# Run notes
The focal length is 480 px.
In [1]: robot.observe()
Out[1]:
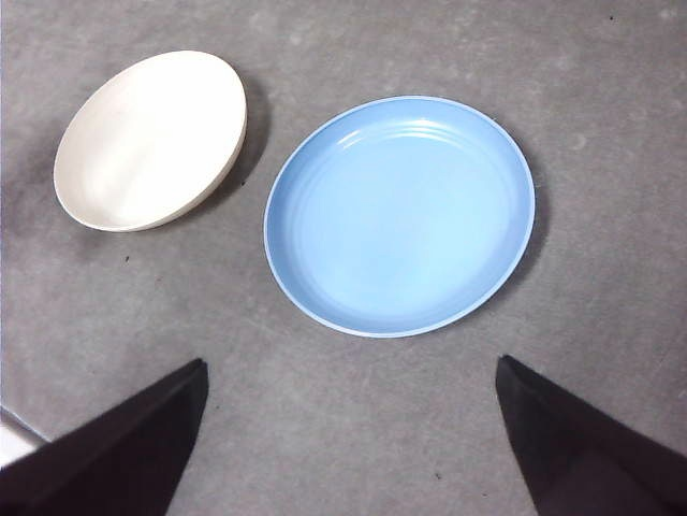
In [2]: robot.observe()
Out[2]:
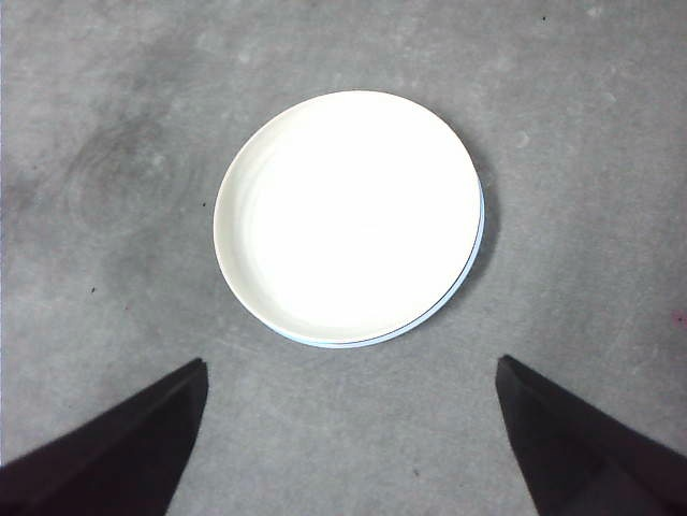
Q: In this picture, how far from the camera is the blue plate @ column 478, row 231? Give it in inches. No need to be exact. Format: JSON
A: {"result_in": 13}
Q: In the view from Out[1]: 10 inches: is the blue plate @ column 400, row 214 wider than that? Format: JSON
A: {"result": false}
